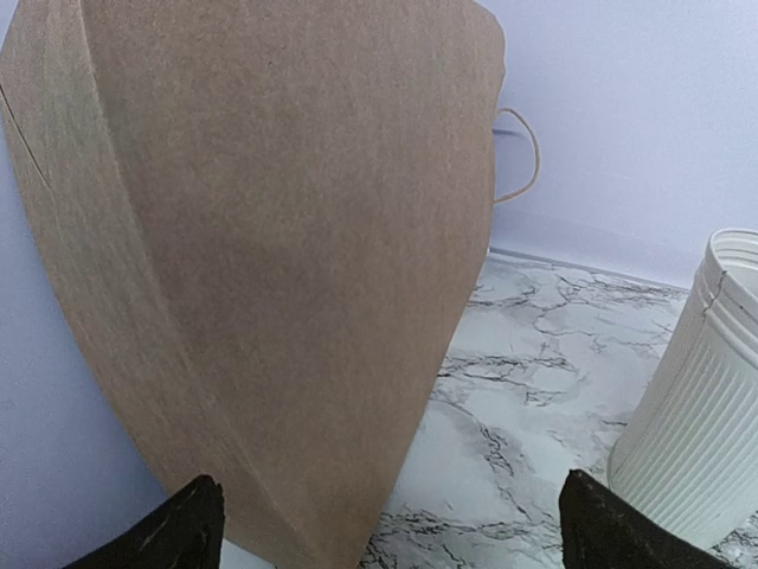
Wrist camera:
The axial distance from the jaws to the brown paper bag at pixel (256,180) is 35 millimeters.
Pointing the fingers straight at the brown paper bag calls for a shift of 34 millimeters to the left and 73 millimeters up.
